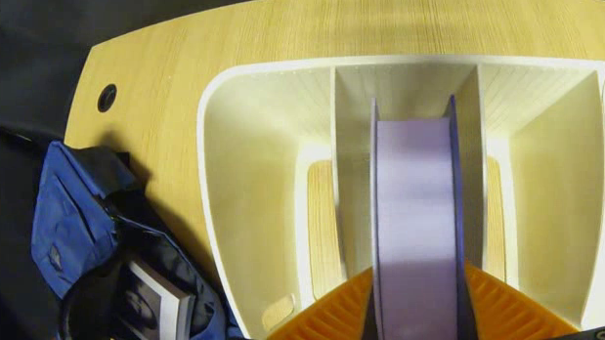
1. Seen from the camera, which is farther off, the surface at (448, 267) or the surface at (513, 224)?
surface at (513, 224)
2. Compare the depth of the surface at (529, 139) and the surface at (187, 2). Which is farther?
surface at (187, 2)
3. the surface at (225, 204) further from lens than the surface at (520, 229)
no
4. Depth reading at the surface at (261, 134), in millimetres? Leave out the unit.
257
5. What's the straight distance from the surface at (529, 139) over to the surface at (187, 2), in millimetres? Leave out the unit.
492
